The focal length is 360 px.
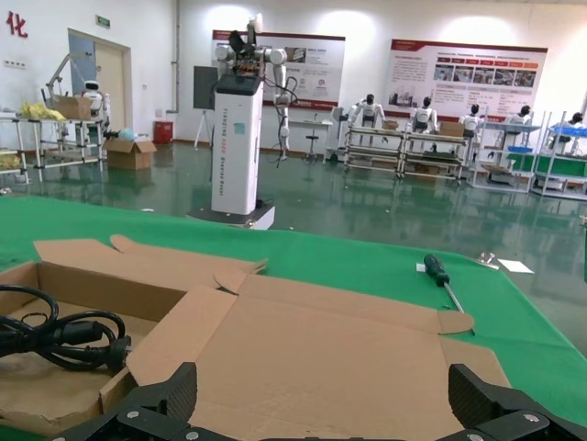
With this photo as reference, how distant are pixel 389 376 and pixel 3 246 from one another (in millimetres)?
684

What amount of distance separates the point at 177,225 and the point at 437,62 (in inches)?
250.08

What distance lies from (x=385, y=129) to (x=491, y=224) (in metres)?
2.64

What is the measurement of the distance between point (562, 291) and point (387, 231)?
1436 mm

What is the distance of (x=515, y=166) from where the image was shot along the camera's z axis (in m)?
5.51

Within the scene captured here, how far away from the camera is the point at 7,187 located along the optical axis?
12.318 ft

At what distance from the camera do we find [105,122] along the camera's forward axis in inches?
194.53

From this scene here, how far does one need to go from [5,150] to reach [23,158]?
8.48 inches

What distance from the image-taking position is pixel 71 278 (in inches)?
18.74

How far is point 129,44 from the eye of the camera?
5891 mm

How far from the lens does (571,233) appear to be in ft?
12.68

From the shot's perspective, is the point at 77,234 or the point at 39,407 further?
the point at 77,234

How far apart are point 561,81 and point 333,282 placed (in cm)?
696.9

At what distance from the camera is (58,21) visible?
488.5cm

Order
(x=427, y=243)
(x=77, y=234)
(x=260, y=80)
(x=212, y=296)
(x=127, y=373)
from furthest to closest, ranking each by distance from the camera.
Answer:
1. (x=427, y=243)
2. (x=260, y=80)
3. (x=77, y=234)
4. (x=212, y=296)
5. (x=127, y=373)

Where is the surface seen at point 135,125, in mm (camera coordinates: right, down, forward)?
(-2812, -1705, 6273)

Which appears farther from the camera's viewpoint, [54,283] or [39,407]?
[54,283]

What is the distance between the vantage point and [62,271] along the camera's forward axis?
47.6cm

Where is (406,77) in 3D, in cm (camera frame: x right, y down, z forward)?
(190.0, -247.4, 610.6)

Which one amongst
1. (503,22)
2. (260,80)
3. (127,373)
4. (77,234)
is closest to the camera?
(127,373)

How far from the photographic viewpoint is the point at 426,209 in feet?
14.01

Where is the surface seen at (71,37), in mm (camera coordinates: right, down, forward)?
(-3219, -2667, 5114)

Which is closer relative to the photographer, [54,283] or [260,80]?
[54,283]
